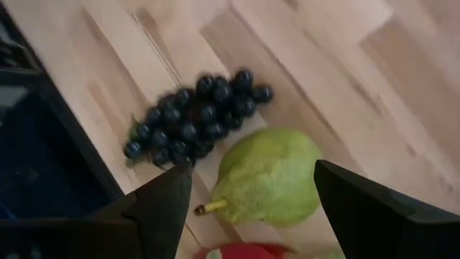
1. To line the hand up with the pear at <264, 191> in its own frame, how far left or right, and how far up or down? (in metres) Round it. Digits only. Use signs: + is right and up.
[0.01, -0.03]
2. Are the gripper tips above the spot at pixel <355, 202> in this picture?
yes
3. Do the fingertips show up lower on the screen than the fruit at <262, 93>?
yes
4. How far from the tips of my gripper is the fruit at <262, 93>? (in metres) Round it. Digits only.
0.09
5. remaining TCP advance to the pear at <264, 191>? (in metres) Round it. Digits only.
0.03
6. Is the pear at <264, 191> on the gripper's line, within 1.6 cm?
no
